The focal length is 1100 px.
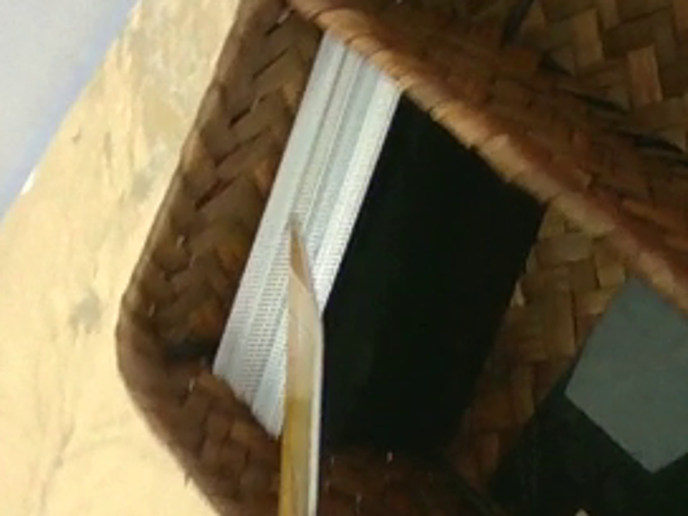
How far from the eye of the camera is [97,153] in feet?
1.35

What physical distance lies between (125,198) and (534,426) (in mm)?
197

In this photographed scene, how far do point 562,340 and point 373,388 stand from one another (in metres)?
0.04

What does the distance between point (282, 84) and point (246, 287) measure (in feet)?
0.15

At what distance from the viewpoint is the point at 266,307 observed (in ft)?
0.80

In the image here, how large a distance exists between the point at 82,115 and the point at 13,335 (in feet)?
0.33

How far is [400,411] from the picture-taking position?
26.0 cm

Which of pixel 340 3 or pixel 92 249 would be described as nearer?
pixel 340 3

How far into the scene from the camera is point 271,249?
0.24 metres

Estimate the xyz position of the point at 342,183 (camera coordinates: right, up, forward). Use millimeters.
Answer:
(0, 15, 227)

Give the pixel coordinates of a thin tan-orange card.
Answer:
(302, 398)

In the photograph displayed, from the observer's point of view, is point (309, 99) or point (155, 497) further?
point (155, 497)

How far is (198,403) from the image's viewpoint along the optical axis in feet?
0.80

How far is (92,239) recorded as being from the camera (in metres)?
0.41

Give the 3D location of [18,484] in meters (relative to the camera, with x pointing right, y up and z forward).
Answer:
(-0.135, -0.094, 0.446)

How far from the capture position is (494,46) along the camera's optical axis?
9.88 inches

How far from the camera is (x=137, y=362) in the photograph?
0.24 m

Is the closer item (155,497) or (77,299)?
(155,497)
